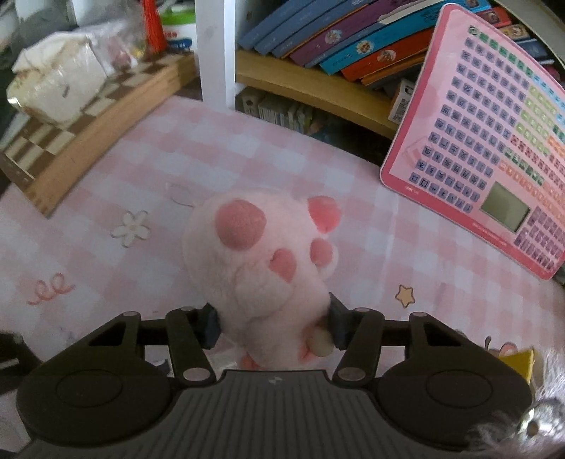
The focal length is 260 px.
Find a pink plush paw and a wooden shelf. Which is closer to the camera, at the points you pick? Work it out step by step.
Pink plush paw: pixel (254, 254), depth ≈ 9.5 cm
Wooden shelf: pixel (318, 88), depth ≈ 27.3 cm
Comparison: 9.5 < 27.3
Closer to the camera: pink plush paw
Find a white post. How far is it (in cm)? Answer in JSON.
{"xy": [212, 53], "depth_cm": 24.0}
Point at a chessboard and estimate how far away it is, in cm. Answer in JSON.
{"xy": [71, 134], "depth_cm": 19.8}
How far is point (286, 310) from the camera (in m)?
0.100
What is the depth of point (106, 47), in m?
0.223
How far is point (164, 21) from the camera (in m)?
0.260
